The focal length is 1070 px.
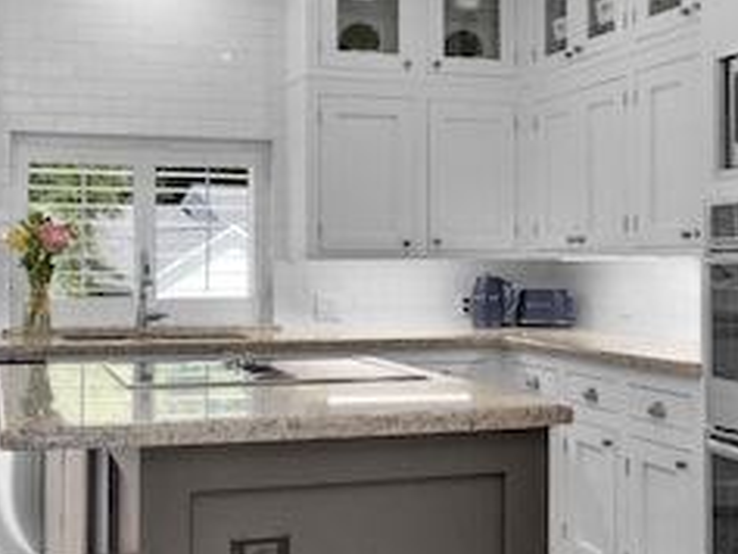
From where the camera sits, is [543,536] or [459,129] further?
[459,129]

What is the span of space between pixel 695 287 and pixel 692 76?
3.18ft

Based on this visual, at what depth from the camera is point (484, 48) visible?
5219 mm

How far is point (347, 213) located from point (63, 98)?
4.62ft

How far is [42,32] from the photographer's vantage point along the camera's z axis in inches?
190

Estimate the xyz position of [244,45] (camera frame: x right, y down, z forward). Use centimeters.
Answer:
(-61, -112, 516)

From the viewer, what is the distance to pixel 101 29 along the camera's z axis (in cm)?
493

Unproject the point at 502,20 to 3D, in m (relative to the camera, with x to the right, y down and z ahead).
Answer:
(0.65, -1.25, 5.24)

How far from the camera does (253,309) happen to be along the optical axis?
5227mm

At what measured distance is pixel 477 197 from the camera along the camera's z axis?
5.18 meters

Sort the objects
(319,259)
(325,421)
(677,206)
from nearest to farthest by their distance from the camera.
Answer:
(325,421)
(677,206)
(319,259)

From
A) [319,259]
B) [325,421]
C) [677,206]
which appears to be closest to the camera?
[325,421]

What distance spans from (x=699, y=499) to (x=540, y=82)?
7.49ft

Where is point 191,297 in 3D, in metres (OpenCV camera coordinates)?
(-0.86, 0.10, 5.12)

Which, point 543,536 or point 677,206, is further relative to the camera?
point 677,206

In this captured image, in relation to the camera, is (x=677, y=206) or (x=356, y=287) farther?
(x=356, y=287)

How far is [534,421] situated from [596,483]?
207 cm

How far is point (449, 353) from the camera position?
4696 mm

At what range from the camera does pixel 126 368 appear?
9.36 feet

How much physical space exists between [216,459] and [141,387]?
19.2 inches

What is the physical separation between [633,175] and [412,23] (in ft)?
4.55

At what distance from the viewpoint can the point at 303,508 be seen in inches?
84.2

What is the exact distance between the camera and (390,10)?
5.06m
